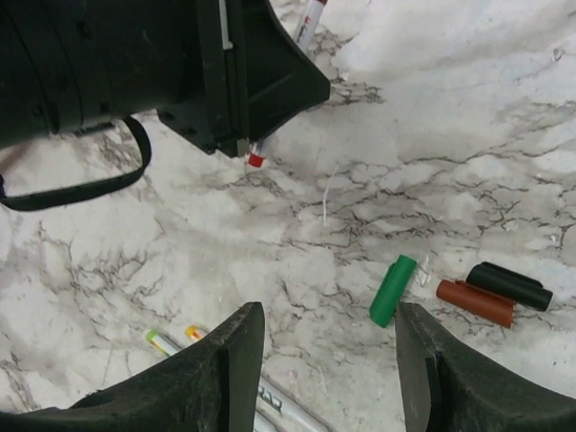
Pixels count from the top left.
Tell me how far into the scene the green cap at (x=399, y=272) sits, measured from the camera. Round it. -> 0.26m.
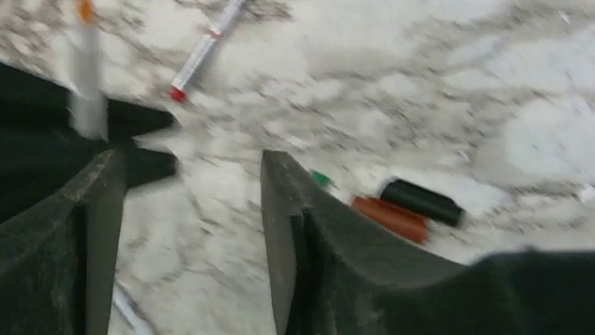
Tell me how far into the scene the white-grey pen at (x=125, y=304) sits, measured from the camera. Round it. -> 0.34m.
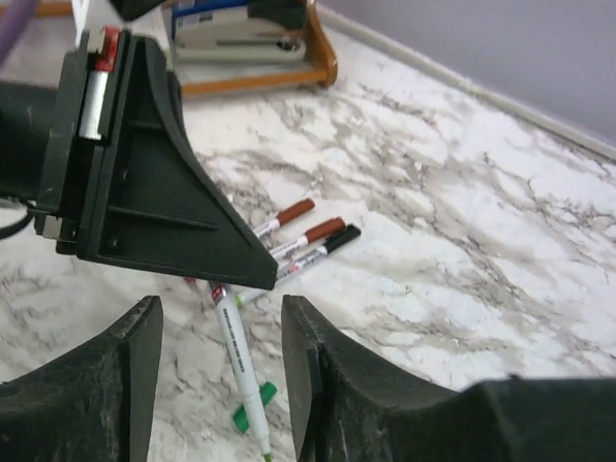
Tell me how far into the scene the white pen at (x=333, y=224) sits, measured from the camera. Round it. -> 0.42m.
